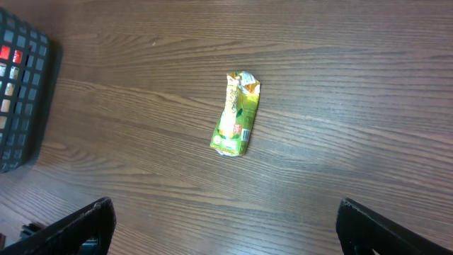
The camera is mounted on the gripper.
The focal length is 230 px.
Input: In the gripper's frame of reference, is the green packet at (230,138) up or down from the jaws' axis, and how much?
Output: down: 10.0 cm
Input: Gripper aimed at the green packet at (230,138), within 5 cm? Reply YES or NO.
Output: NO
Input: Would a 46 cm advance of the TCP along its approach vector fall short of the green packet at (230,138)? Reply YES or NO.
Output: NO
